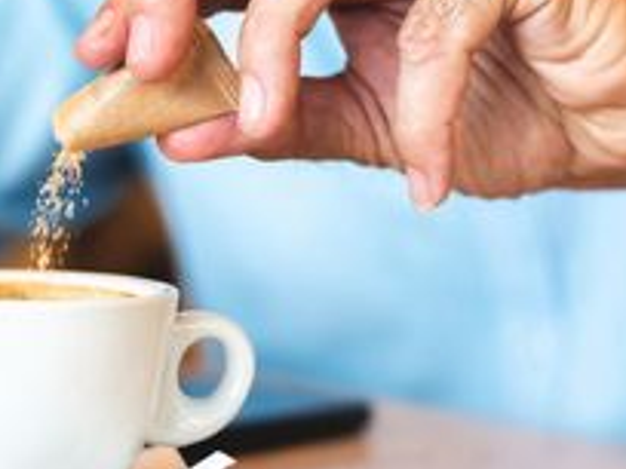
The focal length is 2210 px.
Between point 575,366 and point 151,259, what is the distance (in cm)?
149

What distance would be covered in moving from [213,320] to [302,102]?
190 mm

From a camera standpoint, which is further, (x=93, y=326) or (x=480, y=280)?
(x=480, y=280)

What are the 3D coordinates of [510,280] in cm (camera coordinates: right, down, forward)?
(13, 3, 144)

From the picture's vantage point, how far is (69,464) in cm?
74

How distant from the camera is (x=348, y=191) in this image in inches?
57.9

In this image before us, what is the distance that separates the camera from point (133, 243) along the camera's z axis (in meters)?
2.85

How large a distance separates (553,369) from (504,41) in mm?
526

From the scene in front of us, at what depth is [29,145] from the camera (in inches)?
64.2

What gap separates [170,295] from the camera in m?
0.76

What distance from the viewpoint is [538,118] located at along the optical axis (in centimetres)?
97

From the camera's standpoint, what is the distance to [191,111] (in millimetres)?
834

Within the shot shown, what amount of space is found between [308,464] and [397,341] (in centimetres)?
45

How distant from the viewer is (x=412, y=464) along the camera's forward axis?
1.04 m

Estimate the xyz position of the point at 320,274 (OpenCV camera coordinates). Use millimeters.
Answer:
(5, 27, 1502)

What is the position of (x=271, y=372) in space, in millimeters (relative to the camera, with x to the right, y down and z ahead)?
(-27, 89, 1429)

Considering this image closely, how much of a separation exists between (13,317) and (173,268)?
7.47 ft

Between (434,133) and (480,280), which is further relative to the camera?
(480,280)

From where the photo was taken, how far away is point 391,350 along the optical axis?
1.48m

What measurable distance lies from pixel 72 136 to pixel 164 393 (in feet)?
0.34
